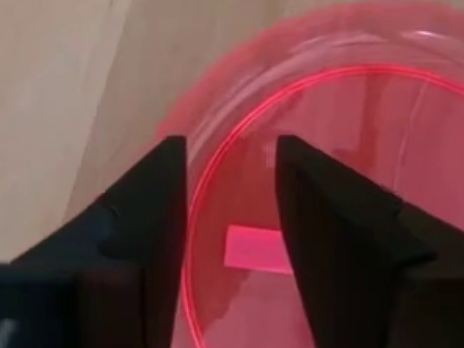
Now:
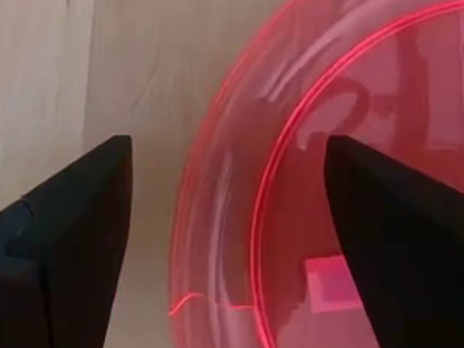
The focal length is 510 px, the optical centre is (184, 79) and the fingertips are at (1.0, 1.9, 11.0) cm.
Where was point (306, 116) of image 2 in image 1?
[250, 125]
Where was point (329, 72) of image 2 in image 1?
[279, 94]
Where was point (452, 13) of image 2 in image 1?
[381, 73]
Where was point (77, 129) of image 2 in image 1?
[94, 104]
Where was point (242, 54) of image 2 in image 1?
[217, 63]
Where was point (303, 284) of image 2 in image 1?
[223, 244]
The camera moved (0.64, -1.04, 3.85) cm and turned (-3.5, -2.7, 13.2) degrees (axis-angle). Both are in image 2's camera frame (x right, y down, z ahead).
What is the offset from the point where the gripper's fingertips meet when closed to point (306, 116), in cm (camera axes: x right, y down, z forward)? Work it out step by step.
Same point in image 1: (250, 125)
Lens distortion: small
Corrected for the turn = (250, 125) rotated by (3.5, 2.7, -13.2) degrees = (279, 75)
Parallax in y = 75 - 116 = -41 px
Pixels from centre = 75 - 79 = -4 px
Depth = (focal length × move down - pixels from centre × move ahead) / parallax = (510 × (-1.04) - (-4) × 3.85) / (-41) = (-530.4 - (-15.4)) / (-41) = -515 / (-41) = 12.6 cm
Right of the camera = (x - centre x) × depth / focal length = (306 - 184) × 12.6 / 510 = 3.0 cm
Down from the camera = (y - centre y) × depth / focal length = (116 - 79) × 12.6 / 510 = 0.9 cm
From the fingertips = (right, down, depth) - fingertips = (3.0, 0.9, 12.6) - (1.0, 1.9, 11.0) = (2.0, -1.0, 1.6) cm
Would closing now pinch that exact spot? no
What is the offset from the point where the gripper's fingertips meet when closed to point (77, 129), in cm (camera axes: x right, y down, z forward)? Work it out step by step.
Same point in image 1: (94, 104)
Lens distortion: small
Corrected for the turn = (94, 104) rotated by (3.5, 2.7, -13.2) degrees = (123, 90)
Parallax in x = 123 - 77 = 46 px
Pixels from centre = 123 - 184 = -61 px
Depth = (focal length × move right - pixels from centre × move ahead) / parallax = (510 × 0.64 - (-61) × 3.85) / 46 = (326.4 - (-234.85)) / 46 = 561.25 / 46 = 12.2 cm
Right of the camera = (x - centre x) × depth / focal length = (77 - 184) × 12.2 / 510 = -2.6 cm
Down from the camera = (y - centre y) × depth / focal length = (129 - 79) × 12.2 / 510 = 1.2 cm
From the fingertips = (right, down, depth) - fingertips = (-2.6, 1.2, 12.2) - (1.0, 1.9, 11.0) = (-3.6, -0.7, 1.2) cm
Would closing now pinch that exact spot? maybe
